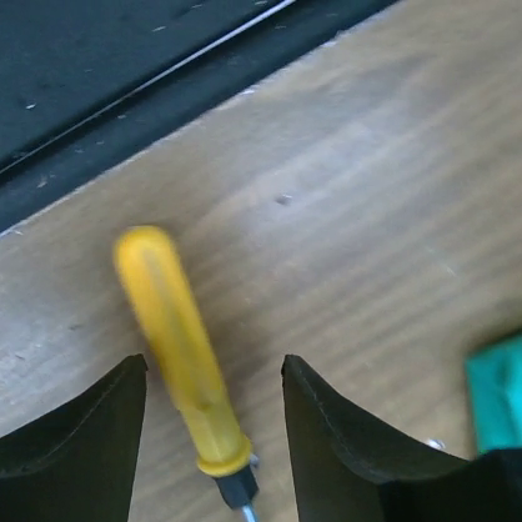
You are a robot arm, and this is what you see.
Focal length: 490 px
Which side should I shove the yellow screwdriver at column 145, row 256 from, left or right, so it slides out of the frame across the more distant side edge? left
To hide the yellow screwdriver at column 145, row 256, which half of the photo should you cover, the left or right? left
